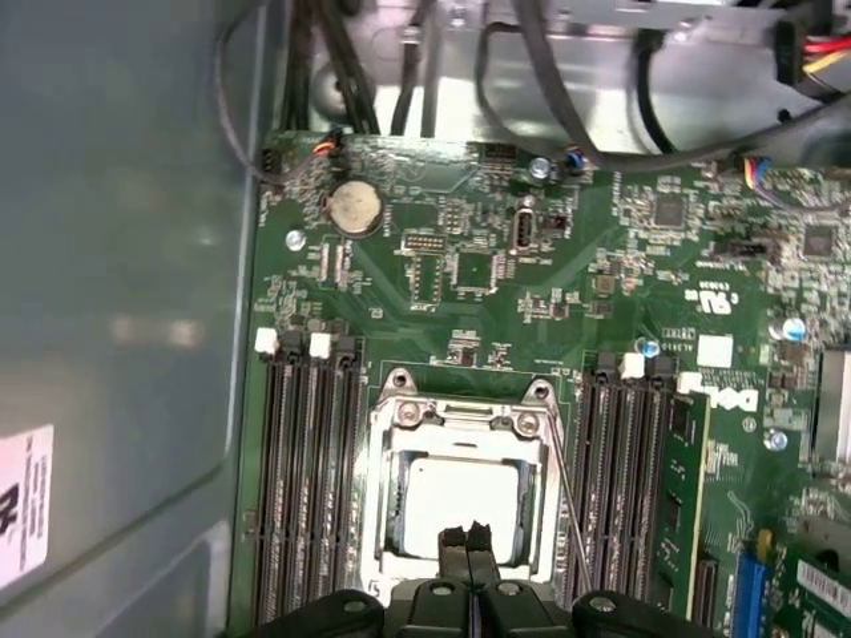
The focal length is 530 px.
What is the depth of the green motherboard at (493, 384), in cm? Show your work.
Real size ≈ 22.5 cm
Endpoints: (248, 384), (820, 385)
Size in pixels = sqrt((820 - 248)^2 + (385 - 384)^2) = 572 px
Depth = focal length * real size / size in pixels = 530 * 22.5 / 572 = 20.8 cm
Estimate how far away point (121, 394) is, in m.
0.135
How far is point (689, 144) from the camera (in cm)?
21.7
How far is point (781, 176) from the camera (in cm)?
20.3
